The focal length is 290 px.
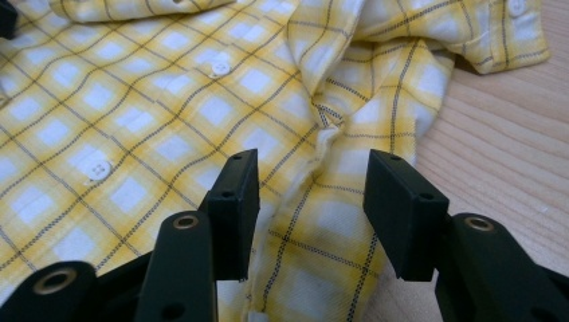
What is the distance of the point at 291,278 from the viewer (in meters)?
0.106

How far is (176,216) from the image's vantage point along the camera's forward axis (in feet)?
0.227

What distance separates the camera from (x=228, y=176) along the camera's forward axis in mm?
82

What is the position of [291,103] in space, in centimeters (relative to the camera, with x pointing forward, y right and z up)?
(15.1, 0.4, 2.9)

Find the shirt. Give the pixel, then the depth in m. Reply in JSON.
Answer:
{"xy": [167, 86], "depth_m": 0.160}

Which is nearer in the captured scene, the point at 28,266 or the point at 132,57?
the point at 28,266

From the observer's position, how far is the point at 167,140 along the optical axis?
144mm

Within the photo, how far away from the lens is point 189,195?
12.8cm

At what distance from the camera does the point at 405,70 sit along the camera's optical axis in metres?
0.147

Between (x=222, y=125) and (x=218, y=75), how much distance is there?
3.5 centimetres

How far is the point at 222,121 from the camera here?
0.481ft

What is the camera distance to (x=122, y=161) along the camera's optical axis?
14.0cm

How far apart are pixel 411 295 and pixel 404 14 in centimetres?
12.9

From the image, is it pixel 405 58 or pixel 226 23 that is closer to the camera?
pixel 405 58

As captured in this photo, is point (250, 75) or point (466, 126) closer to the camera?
point (466, 126)

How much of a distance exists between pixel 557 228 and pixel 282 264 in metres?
0.109

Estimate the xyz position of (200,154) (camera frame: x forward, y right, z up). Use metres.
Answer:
(0.139, -0.040, 0.003)
